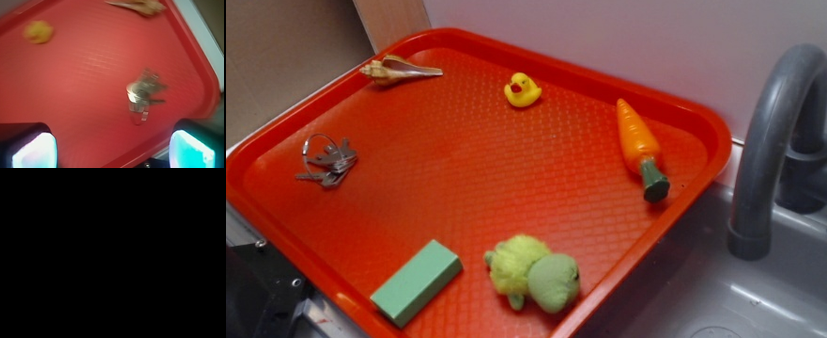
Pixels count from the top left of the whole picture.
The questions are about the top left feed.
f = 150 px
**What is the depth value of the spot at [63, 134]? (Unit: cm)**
23.4

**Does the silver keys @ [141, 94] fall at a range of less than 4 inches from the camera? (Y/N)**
N

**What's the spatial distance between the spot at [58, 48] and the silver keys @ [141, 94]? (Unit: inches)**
5.7

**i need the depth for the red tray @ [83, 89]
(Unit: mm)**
235

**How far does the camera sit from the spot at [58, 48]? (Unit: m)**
0.231

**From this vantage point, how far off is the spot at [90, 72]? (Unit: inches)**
9.3

